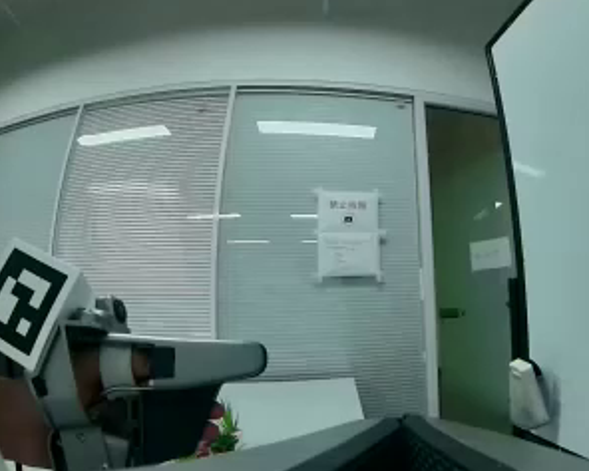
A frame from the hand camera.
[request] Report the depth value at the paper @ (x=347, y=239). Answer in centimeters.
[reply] ~153.7 cm
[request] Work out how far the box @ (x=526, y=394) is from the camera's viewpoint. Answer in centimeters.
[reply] ~33.5 cm
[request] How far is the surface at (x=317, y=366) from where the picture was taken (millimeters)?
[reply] ~1422 mm
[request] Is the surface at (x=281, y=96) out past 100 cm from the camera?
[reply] yes
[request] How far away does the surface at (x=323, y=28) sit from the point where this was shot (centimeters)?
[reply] ~188.5 cm
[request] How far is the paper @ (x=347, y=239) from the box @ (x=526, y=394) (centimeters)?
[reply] ~122.8 cm
